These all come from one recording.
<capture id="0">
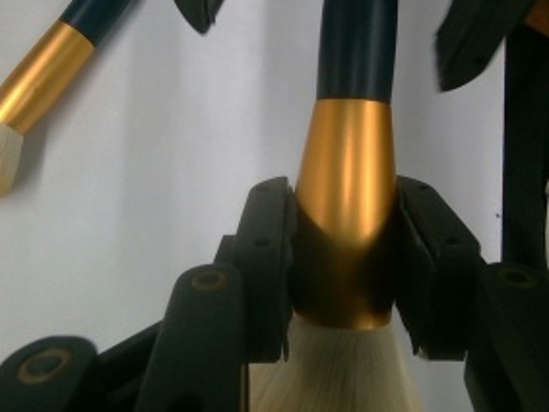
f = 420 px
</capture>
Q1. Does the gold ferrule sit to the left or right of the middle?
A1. left

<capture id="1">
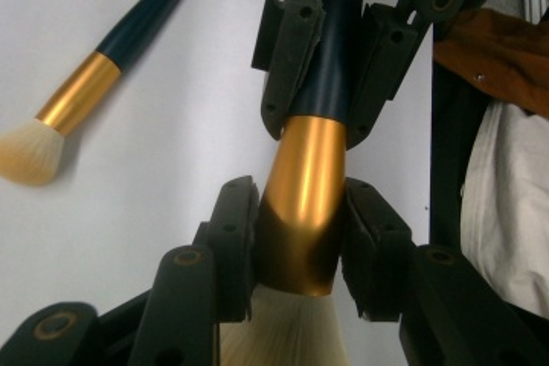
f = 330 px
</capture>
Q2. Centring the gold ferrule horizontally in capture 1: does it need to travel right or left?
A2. right

